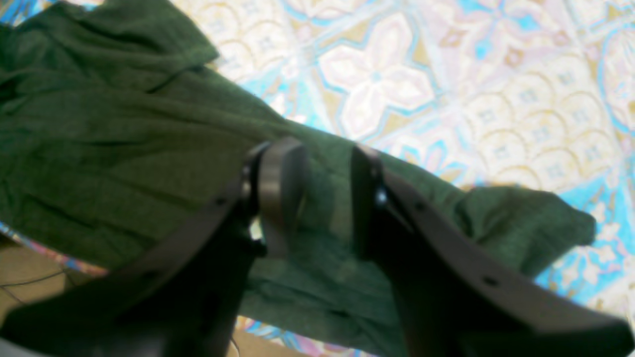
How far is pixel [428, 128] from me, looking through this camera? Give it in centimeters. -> 19.3 cm
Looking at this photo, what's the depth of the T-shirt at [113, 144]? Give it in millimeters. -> 175 mm
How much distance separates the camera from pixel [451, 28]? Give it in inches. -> 7.3 in
